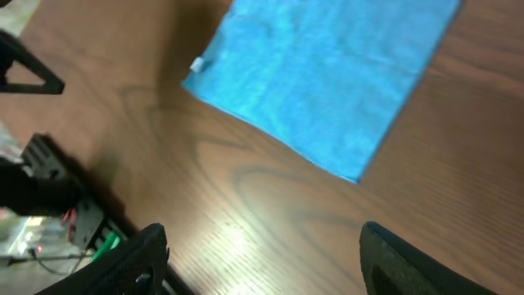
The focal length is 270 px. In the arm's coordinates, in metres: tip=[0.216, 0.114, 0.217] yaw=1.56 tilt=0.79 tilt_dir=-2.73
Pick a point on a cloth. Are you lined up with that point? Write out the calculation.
Cloth: at (309, 65)
Where the gripper would land if lowered straight down: (337, 229)
Offset right in the picture: about -0.020 m
Offset up in the picture: about 0.210 m
Picture right, in the arm's axes = (cos(yaw), sin(yaw)) = (cos(1.56), sin(1.56)) = (0.011, 1.000)
Picture up, in the arm's axes = (-sin(yaw), cos(yaw)) = (-1.000, 0.011)
Move = offset right * picture right + offset up * picture up = -0.020 * (0.011, 1.000) + 0.210 * (-1.000, 0.011) = (-0.210, -0.018) m
Target = tip + move = (0.216, 0.114) + (-0.210, -0.018) = (0.006, 0.096) m
Length of the move = sqrt((-0.210)^2 + (-0.018)^2) = 0.211 m
Lined up (within 0.02 m)? 0.211 >= 0.02, so no
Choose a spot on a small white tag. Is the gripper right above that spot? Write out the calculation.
Small white tag: at (197, 65)
Where the gripper would land if lowered straight down: (337, 229)
Offset right in the picture: about -0.191 m
Offset up in the picture: about 0.241 m
Picture right, in the arm's axes = (cos(yaw), sin(yaw)) = (cos(1.56), sin(1.56)) = (0.011, 1.000)
Picture up, in the arm's axes = (-sin(yaw), cos(yaw)) = (-1.000, 0.011)
Move = offset right * picture right + offset up * picture up = -0.191 * (0.011, 1.000) + 0.241 * (-1.000, 0.011) = (-0.243, -0.188) m
Target = tip + move = (0.216, 0.114) + (-0.243, -0.188) = (-0.027, -0.074) m
Length of the move = sqrt((-0.243)^2 + (-0.188)^2) = 0.307 m
Lined up (within 0.02 m)? 0.307 >= 0.02, so no
